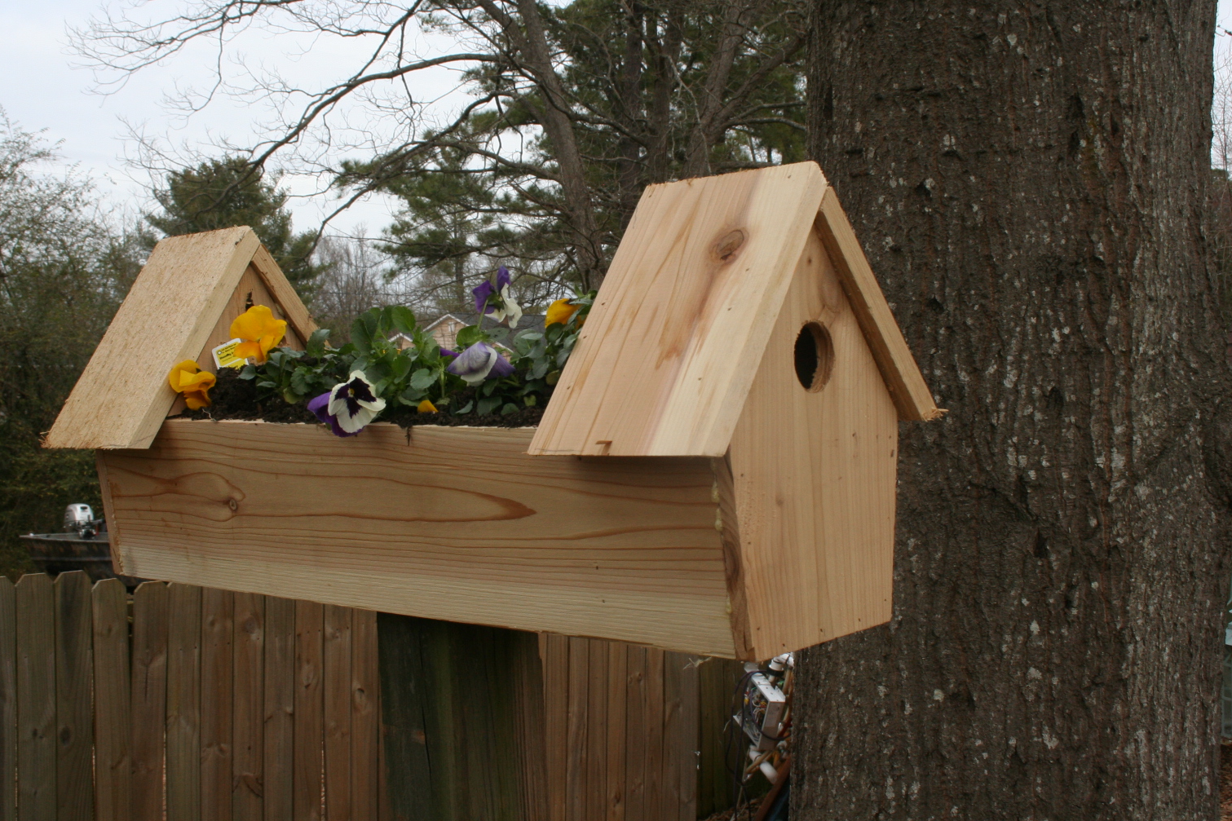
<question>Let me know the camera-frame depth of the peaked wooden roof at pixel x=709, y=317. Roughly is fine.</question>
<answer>Roughly 92 cm</answer>
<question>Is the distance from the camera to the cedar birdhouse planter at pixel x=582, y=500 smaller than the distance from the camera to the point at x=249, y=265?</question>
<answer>Yes</answer>
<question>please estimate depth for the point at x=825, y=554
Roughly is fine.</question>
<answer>Roughly 100 cm</answer>
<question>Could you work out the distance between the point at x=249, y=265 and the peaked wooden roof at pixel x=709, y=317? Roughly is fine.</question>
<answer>Roughly 67 cm</answer>
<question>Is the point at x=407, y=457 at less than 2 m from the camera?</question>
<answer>Yes</answer>
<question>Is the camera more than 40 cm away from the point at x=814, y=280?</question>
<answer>Yes</answer>
